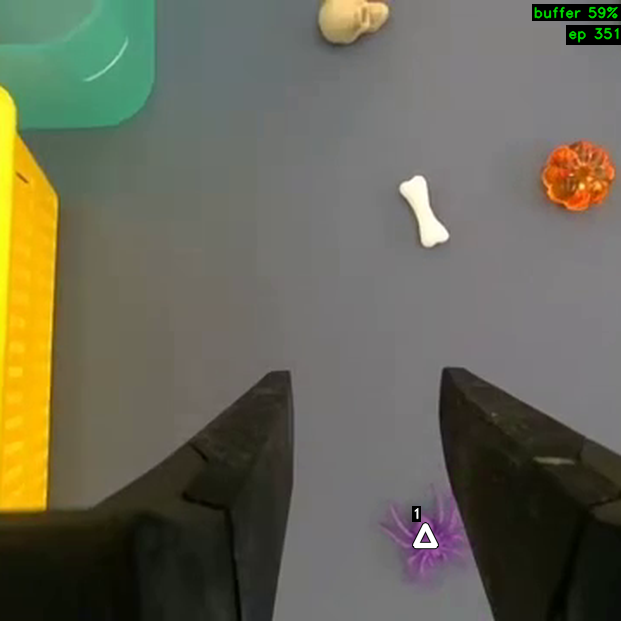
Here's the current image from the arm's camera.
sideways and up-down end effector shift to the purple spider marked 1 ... 29 mm right; 83 mm down.
